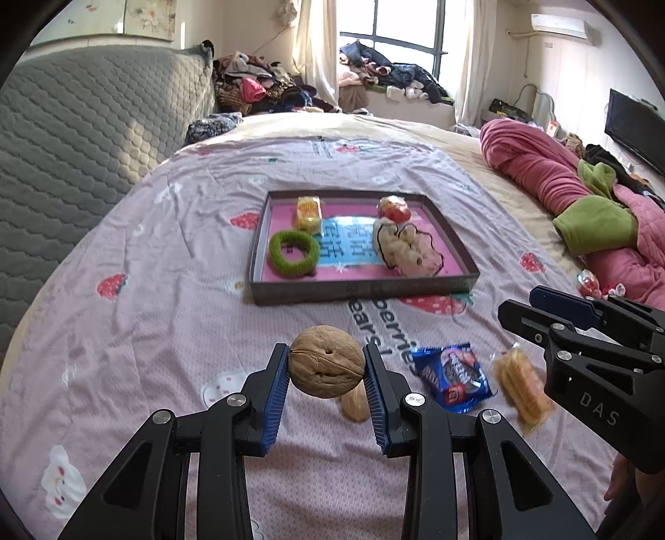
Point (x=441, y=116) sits 2279 millimetres from the camera.
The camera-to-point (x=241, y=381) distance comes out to 223 millimetres.
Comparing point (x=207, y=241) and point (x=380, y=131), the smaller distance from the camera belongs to point (x=207, y=241).
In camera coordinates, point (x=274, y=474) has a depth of 162 millimetres.
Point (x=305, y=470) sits 168 millimetres from the camera.
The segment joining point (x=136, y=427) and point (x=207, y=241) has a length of 294 millimetres.
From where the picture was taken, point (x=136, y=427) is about 166 millimetres away.
